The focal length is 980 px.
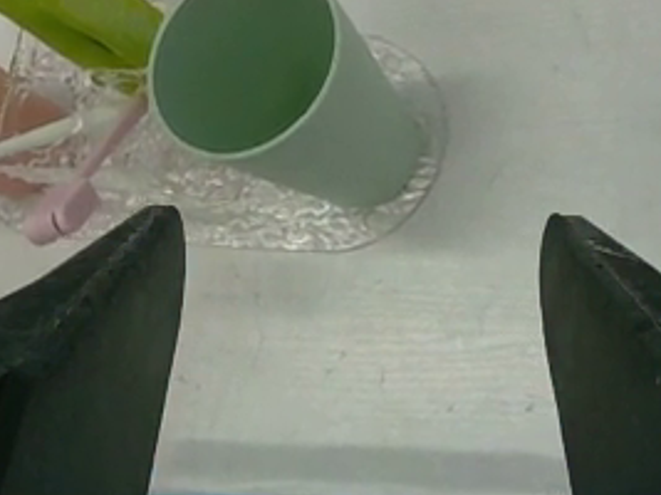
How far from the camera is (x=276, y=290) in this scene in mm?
504

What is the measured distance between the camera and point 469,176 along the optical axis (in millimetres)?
473

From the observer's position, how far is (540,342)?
1.453ft

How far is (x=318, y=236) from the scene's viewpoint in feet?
1.64

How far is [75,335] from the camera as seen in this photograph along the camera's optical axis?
0.10m

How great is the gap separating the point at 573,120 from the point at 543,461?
0.16m

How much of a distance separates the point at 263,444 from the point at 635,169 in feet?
0.72

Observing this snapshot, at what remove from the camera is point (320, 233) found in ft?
1.64

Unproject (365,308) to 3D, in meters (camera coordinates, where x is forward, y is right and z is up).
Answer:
(0.482, 0.017, -0.028)

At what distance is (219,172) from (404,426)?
17.0 centimetres

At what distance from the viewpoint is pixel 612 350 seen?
107 millimetres

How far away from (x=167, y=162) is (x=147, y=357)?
424 mm

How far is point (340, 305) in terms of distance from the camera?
48.8 cm

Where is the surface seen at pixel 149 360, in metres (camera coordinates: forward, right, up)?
(0.133, -0.024, -0.015)

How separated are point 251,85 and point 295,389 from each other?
0.490ft

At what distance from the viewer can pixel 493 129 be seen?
47.3 centimetres

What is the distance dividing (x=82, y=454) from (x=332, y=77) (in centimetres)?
27.3

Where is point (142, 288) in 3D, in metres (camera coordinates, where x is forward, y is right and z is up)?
(0.127, -0.024, -0.005)
